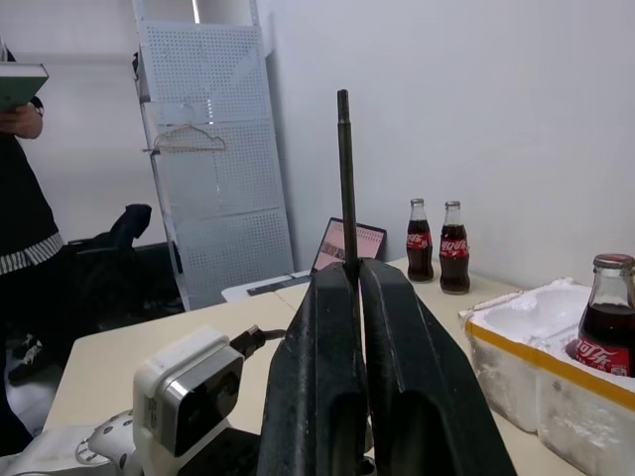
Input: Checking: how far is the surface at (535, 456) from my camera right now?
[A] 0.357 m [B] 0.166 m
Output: A
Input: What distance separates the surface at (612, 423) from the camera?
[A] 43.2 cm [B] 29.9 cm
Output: B
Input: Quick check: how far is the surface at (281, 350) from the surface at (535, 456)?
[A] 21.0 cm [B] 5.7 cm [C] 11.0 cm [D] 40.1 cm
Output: D
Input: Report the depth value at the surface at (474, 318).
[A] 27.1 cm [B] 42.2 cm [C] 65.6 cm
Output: B
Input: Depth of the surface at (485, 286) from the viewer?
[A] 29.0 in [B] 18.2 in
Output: A
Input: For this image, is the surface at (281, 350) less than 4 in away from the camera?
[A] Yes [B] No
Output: A
